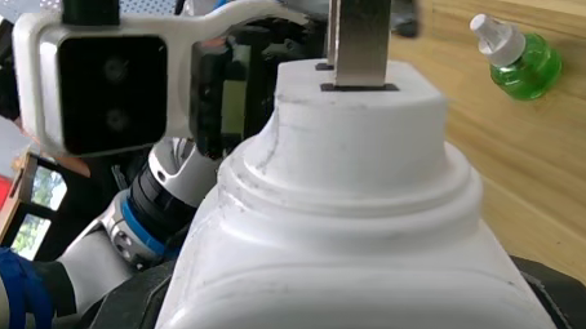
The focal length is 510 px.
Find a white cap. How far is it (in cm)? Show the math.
Pixel: (501, 39)
Opposite edges: (475, 17), (517, 59)
Size in the image = √((517 − 475)² + (59 − 17)²) = 59 px
True size ≈ 4.5 cm
Distance = focal length × true size ÷ size in the image = 510 × 4.5 ÷ 59 = 38.9 cm
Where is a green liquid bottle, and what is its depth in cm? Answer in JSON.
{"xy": [527, 67], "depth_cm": 38.0}
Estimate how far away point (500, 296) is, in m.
0.060
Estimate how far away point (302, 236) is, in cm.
6.2
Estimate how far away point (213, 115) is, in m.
0.180
